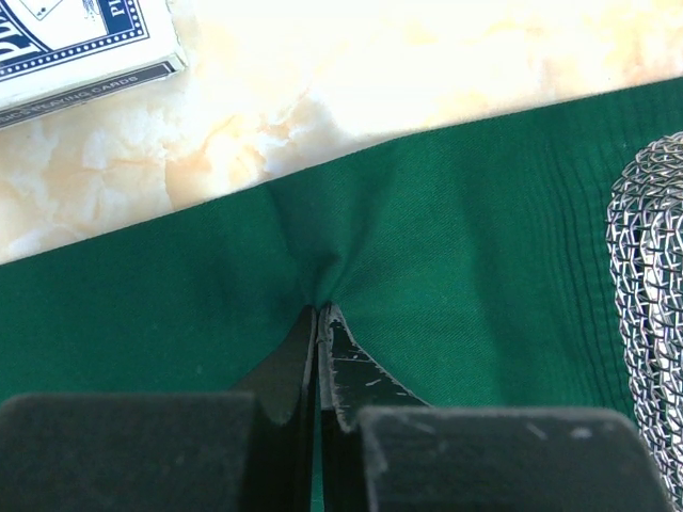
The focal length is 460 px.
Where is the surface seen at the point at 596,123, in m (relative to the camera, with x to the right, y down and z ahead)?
(0.078, -0.041, 0.146)

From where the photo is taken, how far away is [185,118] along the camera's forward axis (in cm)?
13.7

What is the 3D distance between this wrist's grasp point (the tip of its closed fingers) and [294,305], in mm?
10

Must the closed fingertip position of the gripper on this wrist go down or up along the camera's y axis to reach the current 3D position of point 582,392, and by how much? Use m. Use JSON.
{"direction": "down", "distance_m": 0.026}

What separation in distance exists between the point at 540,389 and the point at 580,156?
0.250 ft

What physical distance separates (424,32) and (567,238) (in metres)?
0.078

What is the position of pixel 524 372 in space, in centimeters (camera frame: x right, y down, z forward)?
(6.0, 3.8, 15.4)

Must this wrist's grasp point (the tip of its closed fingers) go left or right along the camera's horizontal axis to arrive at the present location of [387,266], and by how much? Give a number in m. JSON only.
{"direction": "right", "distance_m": 0.022}

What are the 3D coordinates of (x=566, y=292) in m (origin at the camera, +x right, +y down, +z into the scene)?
(0.072, 0.012, 0.151)

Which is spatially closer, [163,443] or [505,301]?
[163,443]

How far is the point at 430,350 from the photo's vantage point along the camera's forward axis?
0.149m

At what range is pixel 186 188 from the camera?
0.458 feet

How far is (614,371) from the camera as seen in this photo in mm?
155

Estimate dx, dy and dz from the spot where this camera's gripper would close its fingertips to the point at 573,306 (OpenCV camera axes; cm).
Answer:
(8.2, -0.3, 0.2)

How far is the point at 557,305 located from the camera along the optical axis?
0.496 ft

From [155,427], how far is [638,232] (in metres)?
0.155

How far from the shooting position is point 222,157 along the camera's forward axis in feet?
0.458

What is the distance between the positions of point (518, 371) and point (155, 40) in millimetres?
147

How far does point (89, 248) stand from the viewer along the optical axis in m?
0.136

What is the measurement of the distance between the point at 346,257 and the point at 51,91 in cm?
9.2

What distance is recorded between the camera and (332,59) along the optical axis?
0.459 ft

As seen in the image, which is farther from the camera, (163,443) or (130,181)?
(130,181)

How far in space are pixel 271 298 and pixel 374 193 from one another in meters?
0.045

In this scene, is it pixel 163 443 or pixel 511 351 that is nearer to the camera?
pixel 163 443

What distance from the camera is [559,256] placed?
0.491 ft
